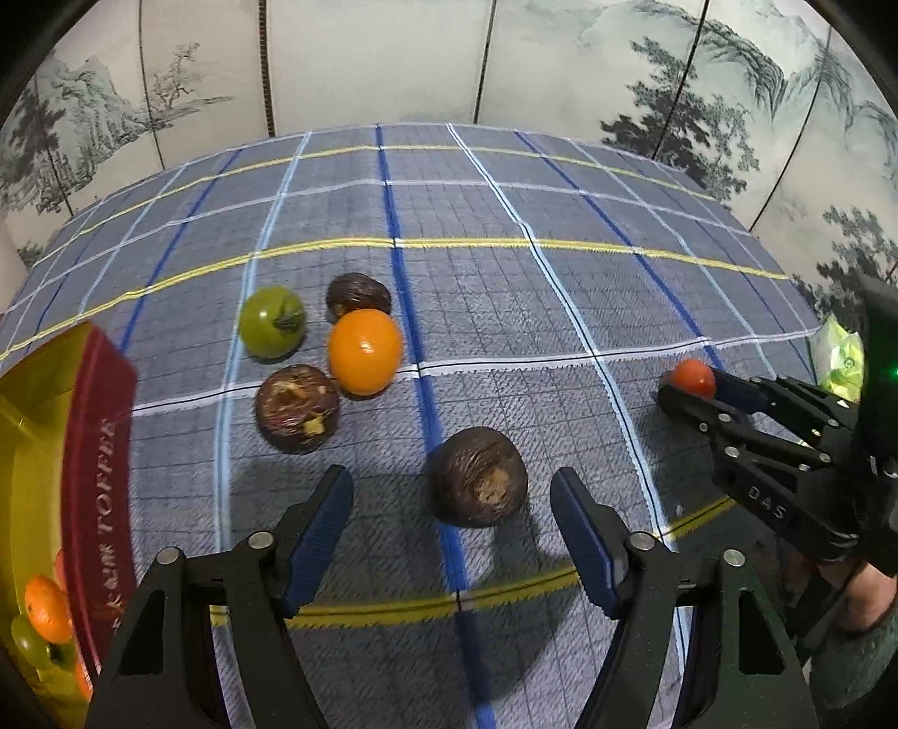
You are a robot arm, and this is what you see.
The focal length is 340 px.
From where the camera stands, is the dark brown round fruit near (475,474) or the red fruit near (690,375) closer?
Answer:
the dark brown round fruit
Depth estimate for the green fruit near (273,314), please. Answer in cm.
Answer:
about 14.7 cm
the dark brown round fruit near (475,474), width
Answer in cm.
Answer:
about 3.7 cm
